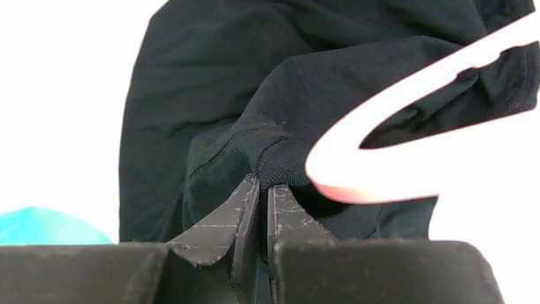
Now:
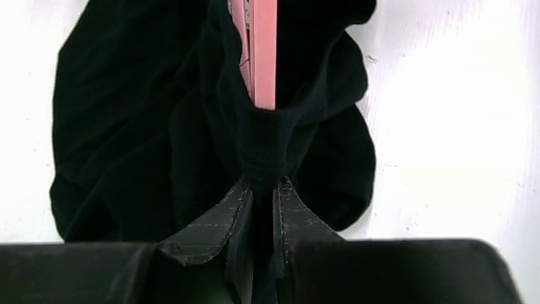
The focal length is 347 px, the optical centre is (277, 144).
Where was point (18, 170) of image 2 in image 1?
[87, 120]
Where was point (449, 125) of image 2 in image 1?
[519, 237]
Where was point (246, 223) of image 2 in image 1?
on the gripper
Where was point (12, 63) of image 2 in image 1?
[103, 9]
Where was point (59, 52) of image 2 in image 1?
[151, 18]
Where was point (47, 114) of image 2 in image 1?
[124, 75]
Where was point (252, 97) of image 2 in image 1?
moved
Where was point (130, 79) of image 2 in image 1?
[213, 83]
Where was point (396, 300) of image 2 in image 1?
on the gripper
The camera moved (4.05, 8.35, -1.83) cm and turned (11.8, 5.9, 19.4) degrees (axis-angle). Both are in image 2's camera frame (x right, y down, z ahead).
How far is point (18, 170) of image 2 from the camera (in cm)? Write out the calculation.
Match in image 1: (87, 120)
Lens distortion: small
Without the rotation = (87, 120) rotated by (-11.8, -5.9, -19.4) degrees = (48, 269)
Shift in y = 269 - 170 = 99 px
Pixels from centre = 269 - 144 = 125 px
Depth = (focal length × move down - pixels from centre × move ahead) / shift = (347 × 8.35 - 125 × (-1.83)) / 99 = (2897.45 - (-228.75)) / 99 = 3126.2 / 99 = 31.6 cm
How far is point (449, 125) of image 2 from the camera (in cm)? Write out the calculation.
Match in image 1: (519, 237)
Lens distortion: small
Without the rotation = (519, 237) rotated by (-11.8, -5.9, -19.4) degrees = (509, 227)
Shift in y = 227 - 125 = 102 px
Pixels from centre = 227 - 144 = 83 px
Depth = (focal length × move down - pixels from centre × move ahead) / shift = (347 × 8.35 - 83 × (-1.83)) / 102 = (2897.45 - (-151.89)) / 102 = 3049.34 / 102 = 29.9 cm
